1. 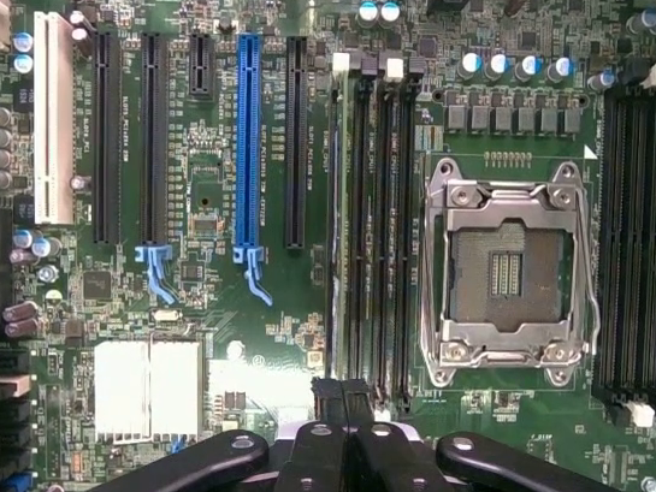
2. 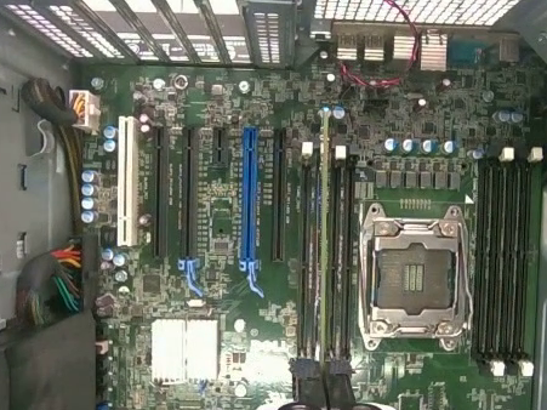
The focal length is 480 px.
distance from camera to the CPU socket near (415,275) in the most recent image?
330 mm.
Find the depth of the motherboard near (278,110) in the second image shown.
336 mm.
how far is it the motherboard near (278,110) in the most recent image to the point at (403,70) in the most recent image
91 mm.
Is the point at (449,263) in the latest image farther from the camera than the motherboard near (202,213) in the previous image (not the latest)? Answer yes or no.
Yes.
